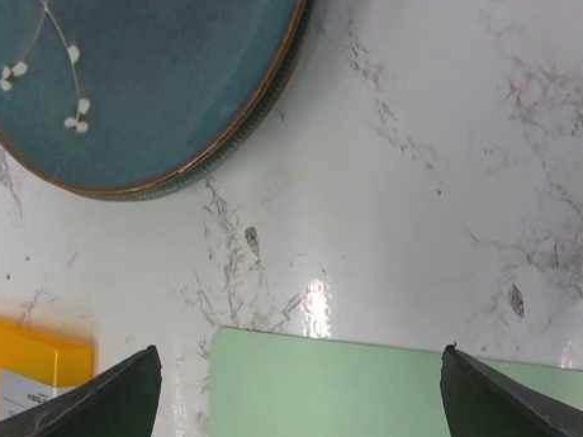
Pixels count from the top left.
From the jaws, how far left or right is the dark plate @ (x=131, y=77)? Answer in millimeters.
left by 86mm
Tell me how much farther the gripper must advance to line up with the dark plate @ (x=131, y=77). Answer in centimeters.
16.6cm
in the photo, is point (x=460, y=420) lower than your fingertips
yes
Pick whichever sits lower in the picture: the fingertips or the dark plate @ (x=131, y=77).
the fingertips
